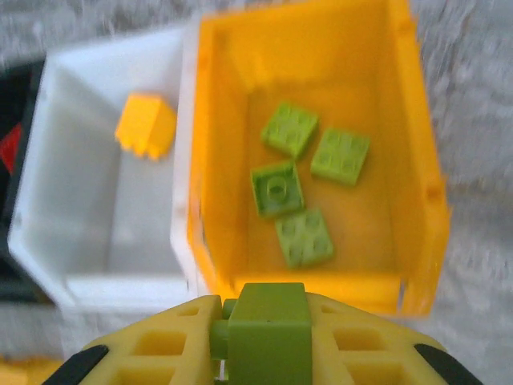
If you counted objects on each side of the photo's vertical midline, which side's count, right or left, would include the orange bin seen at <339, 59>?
Right.
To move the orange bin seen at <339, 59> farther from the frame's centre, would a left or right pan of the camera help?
Left.
